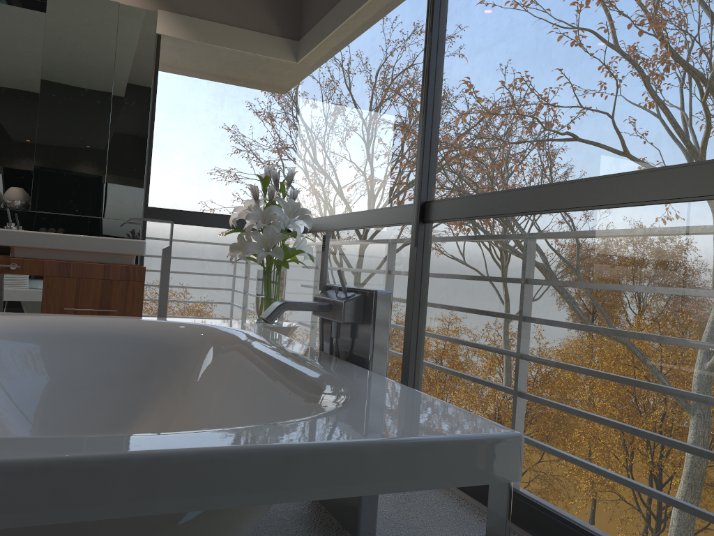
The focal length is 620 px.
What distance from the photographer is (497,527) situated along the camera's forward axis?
3.63ft

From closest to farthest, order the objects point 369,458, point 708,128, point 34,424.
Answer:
1. point 369,458
2. point 34,424
3. point 708,128

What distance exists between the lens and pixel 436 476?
3.29 feet

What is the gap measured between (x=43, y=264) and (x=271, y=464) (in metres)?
2.83

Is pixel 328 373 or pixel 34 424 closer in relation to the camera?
pixel 328 373

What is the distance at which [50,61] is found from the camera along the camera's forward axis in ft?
12.0

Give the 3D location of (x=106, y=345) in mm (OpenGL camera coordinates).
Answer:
(-984, -329, -2427)

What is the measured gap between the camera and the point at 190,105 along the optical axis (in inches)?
257

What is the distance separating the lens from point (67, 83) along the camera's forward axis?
369cm

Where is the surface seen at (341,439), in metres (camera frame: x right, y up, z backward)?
(-0.02, -0.27, -0.95)

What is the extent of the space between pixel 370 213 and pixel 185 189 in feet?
12.6

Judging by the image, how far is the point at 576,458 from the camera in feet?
13.5

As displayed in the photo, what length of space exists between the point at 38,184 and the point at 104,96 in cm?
66

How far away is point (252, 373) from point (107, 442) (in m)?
1.12

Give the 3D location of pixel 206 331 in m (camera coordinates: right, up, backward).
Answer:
(-0.61, -0.28, -2.49)

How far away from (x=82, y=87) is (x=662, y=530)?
33.7 m

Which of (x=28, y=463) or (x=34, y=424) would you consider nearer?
(x=28, y=463)

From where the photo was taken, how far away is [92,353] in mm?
2402

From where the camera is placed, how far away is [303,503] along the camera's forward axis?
6.60ft

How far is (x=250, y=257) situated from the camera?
10.1 ft

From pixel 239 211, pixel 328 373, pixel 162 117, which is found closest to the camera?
pixel 328 373

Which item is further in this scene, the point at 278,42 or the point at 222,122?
the point at 222,122

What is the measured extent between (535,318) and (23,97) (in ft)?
12.3
